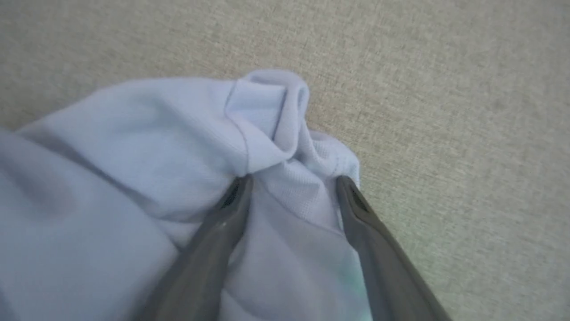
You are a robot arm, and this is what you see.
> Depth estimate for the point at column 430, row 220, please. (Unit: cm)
9.2 cm
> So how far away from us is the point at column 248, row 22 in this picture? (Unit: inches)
3.8 in
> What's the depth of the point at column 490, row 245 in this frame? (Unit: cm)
9.1 cm
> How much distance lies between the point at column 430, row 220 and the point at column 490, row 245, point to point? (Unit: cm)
2.9 cm
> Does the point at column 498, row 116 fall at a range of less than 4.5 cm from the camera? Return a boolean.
false
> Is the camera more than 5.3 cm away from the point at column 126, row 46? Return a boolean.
true
